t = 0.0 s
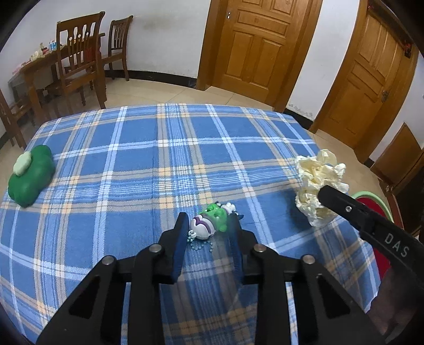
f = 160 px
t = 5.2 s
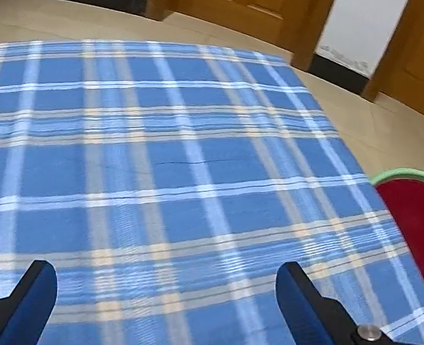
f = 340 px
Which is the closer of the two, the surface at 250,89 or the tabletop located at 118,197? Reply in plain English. Going with the tabletop located at 118,197.
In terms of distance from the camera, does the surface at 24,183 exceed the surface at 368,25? no
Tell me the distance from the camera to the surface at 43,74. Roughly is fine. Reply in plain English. Estimated at 323 millimetres.
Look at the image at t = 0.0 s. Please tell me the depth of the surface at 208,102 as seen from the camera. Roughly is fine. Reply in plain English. About 1485 millimetres from the camera.
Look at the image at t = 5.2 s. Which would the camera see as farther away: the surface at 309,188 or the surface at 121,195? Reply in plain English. It would be the surface at 309,188.
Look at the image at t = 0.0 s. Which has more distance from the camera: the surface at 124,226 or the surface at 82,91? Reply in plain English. Looks like the surface at 82,91.
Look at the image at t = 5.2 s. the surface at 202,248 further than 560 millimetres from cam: no
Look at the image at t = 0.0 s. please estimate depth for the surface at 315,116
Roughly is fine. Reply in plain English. About 1396 millimetres from the camera.
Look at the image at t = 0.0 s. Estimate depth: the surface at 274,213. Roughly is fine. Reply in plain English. I'd estimate 158 millimetres.
